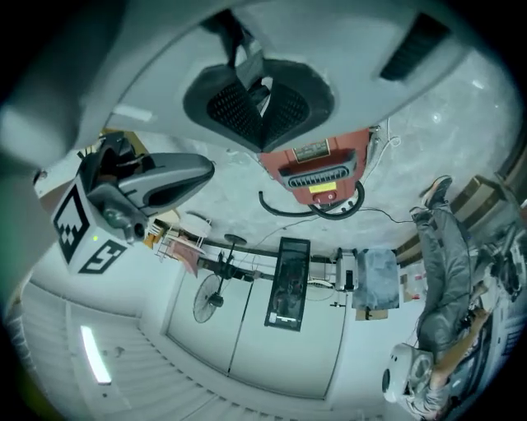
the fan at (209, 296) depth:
5.5 ft
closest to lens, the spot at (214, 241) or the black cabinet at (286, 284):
the black cabinet at (286, 284)
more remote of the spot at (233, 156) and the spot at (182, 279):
the spot at (182, 279)
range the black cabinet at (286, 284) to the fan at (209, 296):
4.3 ft
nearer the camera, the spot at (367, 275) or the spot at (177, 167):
the spot at (177, 167)
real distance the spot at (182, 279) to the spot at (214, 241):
4.6 ft
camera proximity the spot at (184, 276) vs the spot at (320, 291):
the spot at (320, 291)
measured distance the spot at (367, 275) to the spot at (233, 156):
6.6 ft
